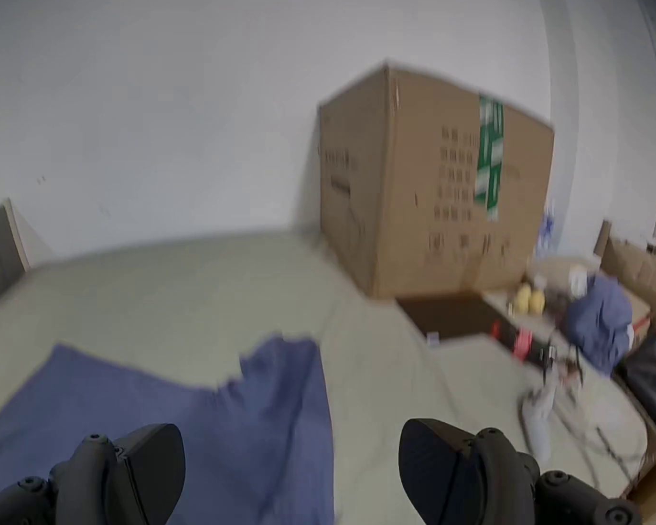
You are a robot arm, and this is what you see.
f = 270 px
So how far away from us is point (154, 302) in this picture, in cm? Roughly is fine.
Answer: roughly 57 centimeters
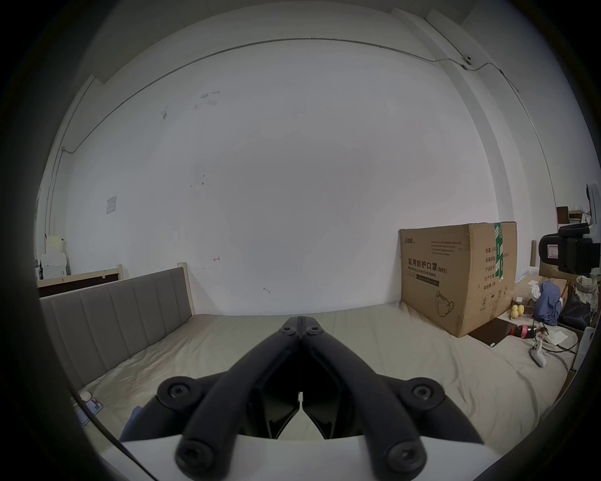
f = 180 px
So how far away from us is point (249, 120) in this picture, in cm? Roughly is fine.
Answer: roughly 111 centimeters
